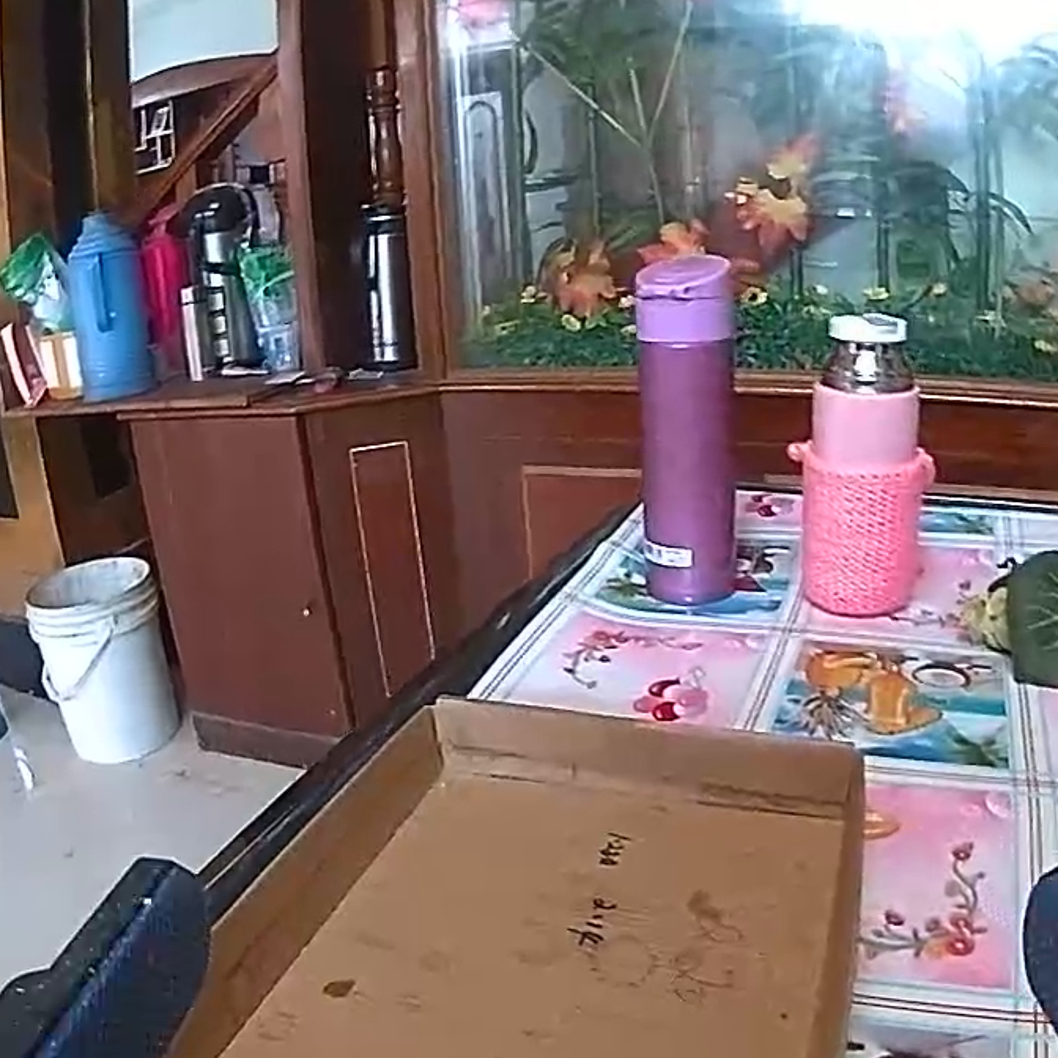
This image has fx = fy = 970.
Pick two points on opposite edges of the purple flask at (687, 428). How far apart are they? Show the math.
Actual size ~ 22.6 cm
Opposite edges: (682, 257), (694, 603)
Size in pixels = sqrt((694 - 682)**2 + (603 - 257)**2) = 346 px
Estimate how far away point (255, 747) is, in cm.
183.5
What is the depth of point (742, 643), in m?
0.586
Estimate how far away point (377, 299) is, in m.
1.680
